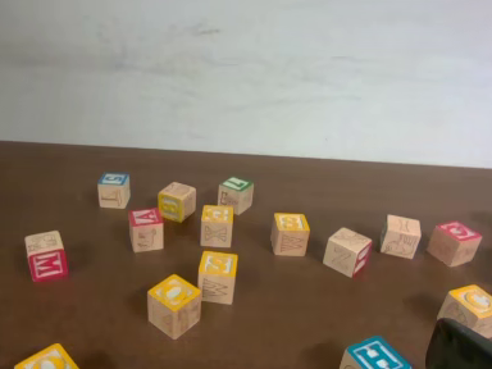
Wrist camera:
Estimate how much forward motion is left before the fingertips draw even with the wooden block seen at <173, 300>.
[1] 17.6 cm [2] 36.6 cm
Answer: [1] 17.6 cm
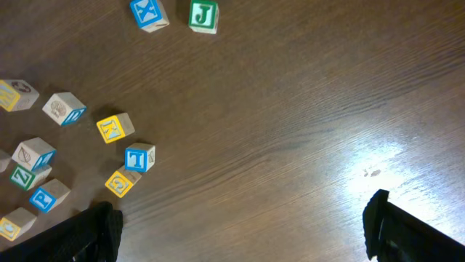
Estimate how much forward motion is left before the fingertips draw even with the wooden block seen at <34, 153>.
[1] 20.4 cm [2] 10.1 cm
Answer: [1] 20.4 cm
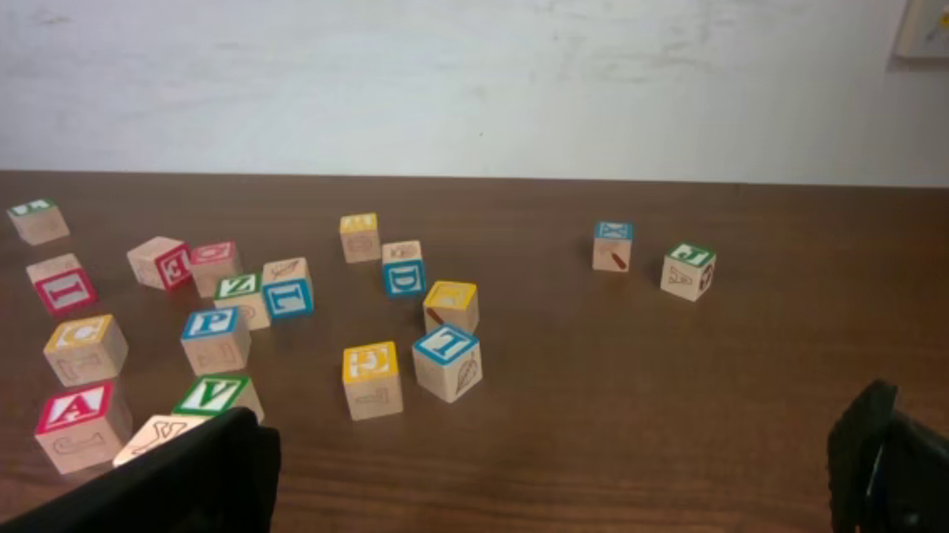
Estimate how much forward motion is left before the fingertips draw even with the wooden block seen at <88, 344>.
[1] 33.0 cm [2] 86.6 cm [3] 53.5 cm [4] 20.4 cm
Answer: [4] 20.4 cm
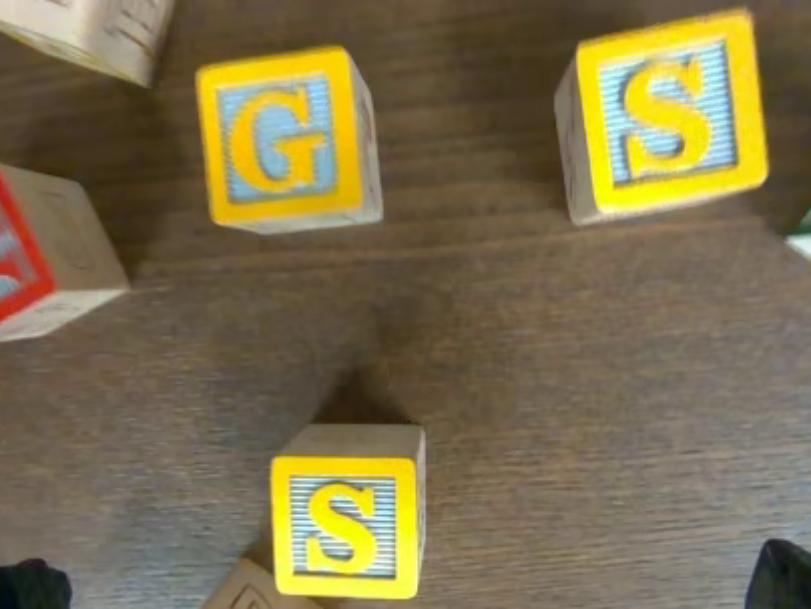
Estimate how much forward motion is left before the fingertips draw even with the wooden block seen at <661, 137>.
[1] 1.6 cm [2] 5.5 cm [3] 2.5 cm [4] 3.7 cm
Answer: [2] 5.5 cm
